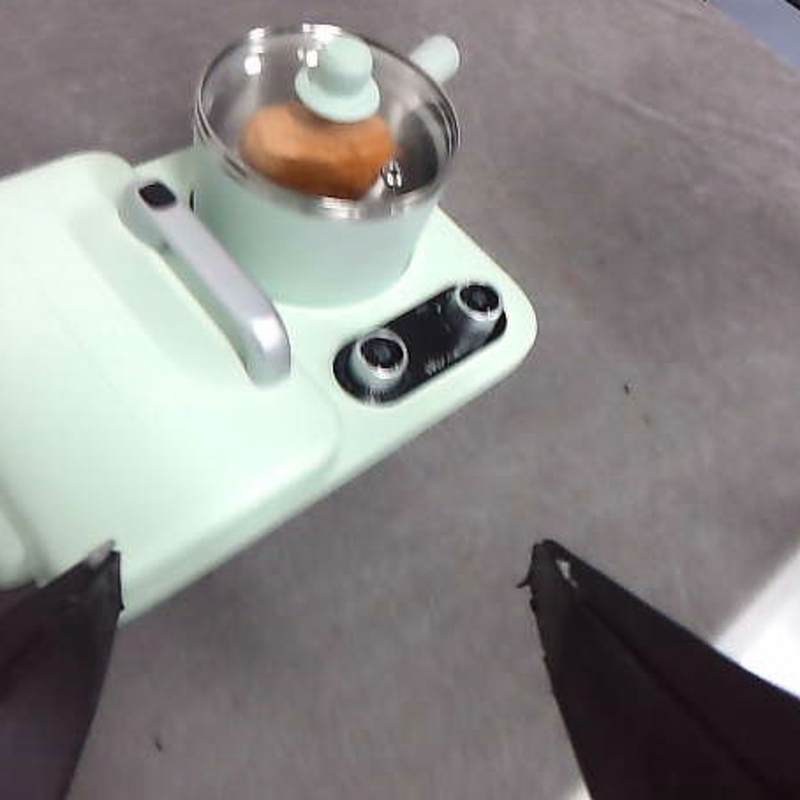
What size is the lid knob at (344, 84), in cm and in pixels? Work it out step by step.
Real size ≈ 4.4 cm
Opposite edges: (317, 57), (375, 114)
Size in the image = √((375 - 317)² + (114 - 57)²) = 81 px
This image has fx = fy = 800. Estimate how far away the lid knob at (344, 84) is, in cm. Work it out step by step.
Distance = focal length · real size / size in the image = 800 · 4.4 / 81 = 43.5 cm
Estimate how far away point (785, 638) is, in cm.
50.1
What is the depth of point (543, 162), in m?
0.710
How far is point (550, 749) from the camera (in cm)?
44.0
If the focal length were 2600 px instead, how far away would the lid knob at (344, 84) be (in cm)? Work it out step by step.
Distance = focal length · real size / size in the image = 2600 · 4.4 / 81 = 141.2 cm
